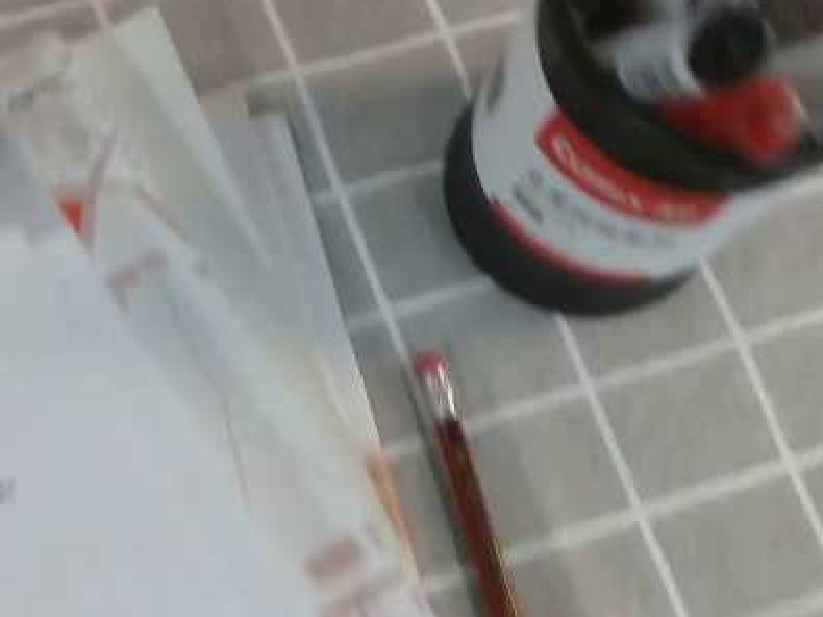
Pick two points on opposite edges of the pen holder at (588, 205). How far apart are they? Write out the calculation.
Actual size ≈ 7.2 cm
Edges: (479, 93), (720, 246)
Apparent size = sqrt((720 - 479)^2 + (246 - 93)^2) = 285 px
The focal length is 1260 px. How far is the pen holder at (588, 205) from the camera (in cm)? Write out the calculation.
Distance from the camera = focal length * actual size / apparent size = 1260 * 7.2 / 285 = 31.8 cm
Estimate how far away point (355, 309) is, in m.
0.35
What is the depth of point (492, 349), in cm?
35.4
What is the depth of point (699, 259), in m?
0.33
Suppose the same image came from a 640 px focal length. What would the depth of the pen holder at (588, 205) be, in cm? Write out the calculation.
Distance from the camera = focal length * actual size / apparent size = 640 * 7.2 / 285 = 16.2 cm
